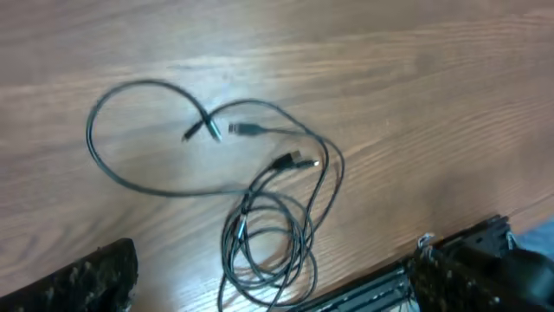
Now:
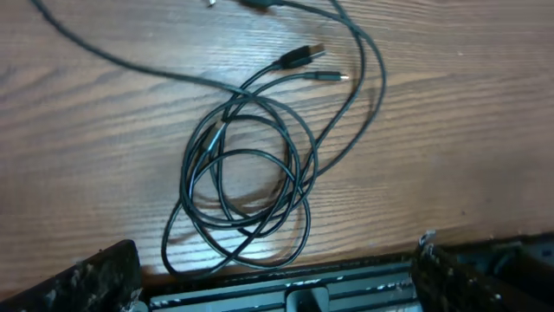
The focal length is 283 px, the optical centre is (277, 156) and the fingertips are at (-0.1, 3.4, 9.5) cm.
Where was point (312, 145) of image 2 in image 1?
[305, 212]
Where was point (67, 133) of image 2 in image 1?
[141, 250]
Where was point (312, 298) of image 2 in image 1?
out of view
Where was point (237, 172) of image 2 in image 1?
[258, 244]
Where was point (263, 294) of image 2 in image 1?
out of view
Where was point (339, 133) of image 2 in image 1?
[321, 197]
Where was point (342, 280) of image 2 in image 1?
[347, 299]
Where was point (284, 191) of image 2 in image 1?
[294, 249]
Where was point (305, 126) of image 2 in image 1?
[297, 201]
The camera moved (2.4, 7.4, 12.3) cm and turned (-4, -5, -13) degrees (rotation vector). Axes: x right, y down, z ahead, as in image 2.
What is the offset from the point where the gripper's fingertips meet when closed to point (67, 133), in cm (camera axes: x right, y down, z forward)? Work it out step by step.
Same point in image 1: (141, 250)
Lens distortion: small
Without the rotation = (141, 250) rotated by (4, 5, 13) degrees = (158, 197)
Disparity in x = 158 - 67 = 91 px
Pixels from centre = 158 - 277 = -119 px
Depth = (focal length · move right - pixels from centre · move ahead) / disparity = (283 · 2.4 - (-119) · 12.3) / 91 = (679.2 - (-1463.7)) / 91 = 2142.9 / 91 = 23.5 cm
Right of the camera ≈ -17.7 cm
Down from the camera ≈ -1.9 cm
From the fingertips = (right, down, depth) - fingertips = (-17.7, -1.9, 23.5) - (-0.1, 3.4, 9.5) = (-17.6, -5.3, 14.0) cm
Between the fingers? no
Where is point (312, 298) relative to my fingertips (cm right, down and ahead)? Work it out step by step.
Same point in image 1: out of view, so can't triangulate
Depth ≈ 28.9 cm
Right of the camera = (x - centre x) · depth / focal length = (312 - 277) · 28.9 / 283 = 3.6 cm
Down from the camera = (y - centre y) · depth / focal length = (298 - 156) · 28.9 / 283 = 14.5 cm
From the fingertips = (right, down, depth) - fingertips = (3.6, 14.5, 28.9) - (-0.1, 3.4, 9.5) = (3.7, 11.1, 19.4) cm
Between the fingers? no
